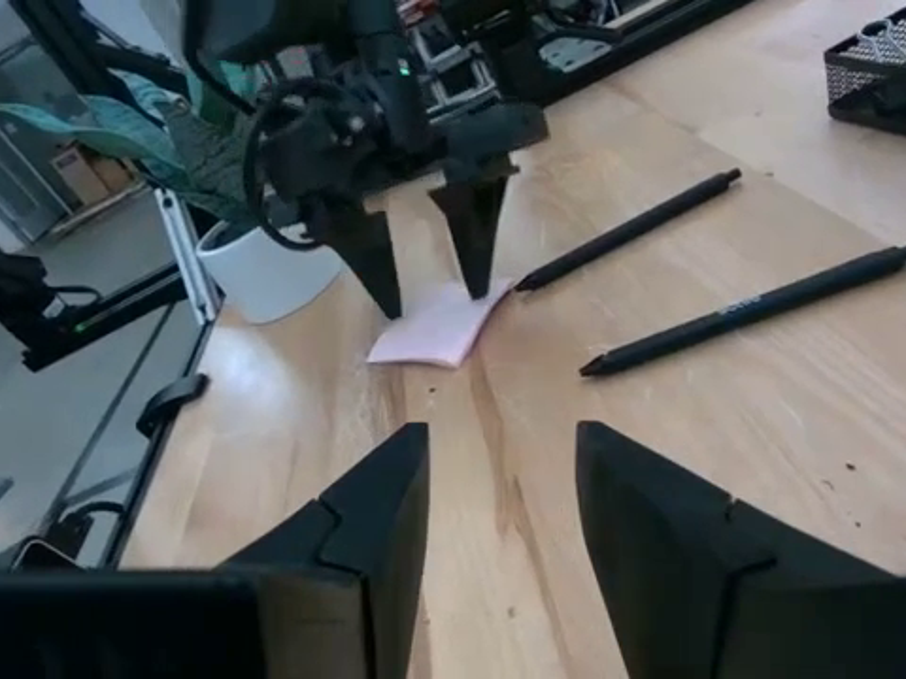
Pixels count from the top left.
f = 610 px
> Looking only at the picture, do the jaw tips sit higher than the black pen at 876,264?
No
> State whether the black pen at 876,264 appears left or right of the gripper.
Right
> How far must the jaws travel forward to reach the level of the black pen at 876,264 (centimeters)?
15.0 cm
